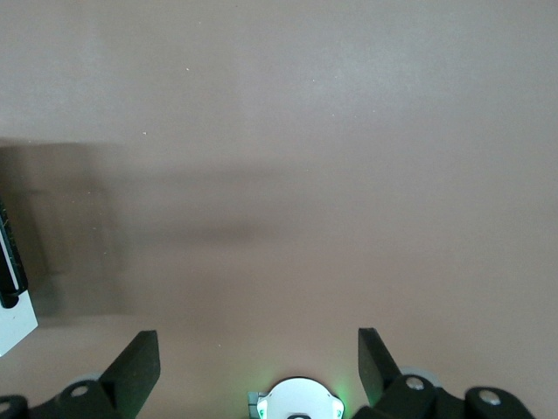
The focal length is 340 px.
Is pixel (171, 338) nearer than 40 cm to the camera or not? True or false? false
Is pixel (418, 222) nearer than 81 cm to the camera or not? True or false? true
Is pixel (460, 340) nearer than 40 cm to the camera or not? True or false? false
